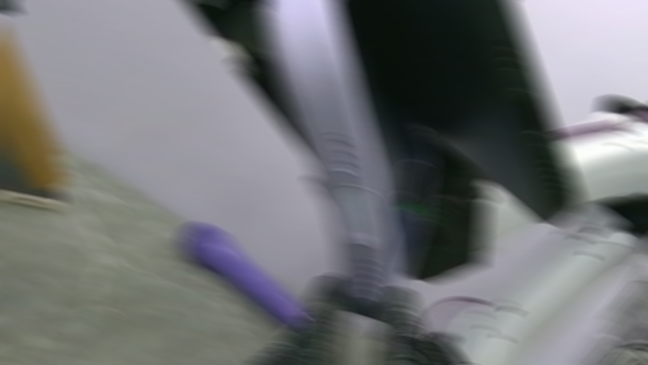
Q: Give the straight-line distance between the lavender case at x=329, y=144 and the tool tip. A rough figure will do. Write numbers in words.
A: Five centimetres
